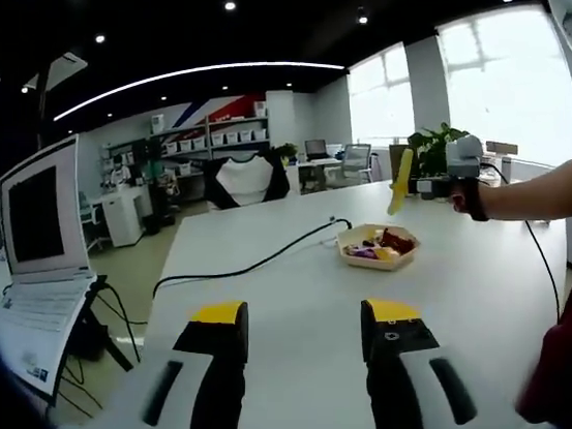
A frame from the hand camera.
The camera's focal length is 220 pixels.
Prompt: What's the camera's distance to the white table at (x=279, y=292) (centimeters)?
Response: 41.0 centimeters.

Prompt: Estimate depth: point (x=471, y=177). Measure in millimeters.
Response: 262 millimeters.

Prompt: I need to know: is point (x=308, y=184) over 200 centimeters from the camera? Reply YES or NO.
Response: YES.

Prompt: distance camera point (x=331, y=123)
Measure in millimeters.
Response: 4637 millimeters.

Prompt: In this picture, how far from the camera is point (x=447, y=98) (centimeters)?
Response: 178.9 centimeters.

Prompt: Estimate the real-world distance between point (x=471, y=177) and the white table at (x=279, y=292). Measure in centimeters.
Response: 41.3 centimeters.

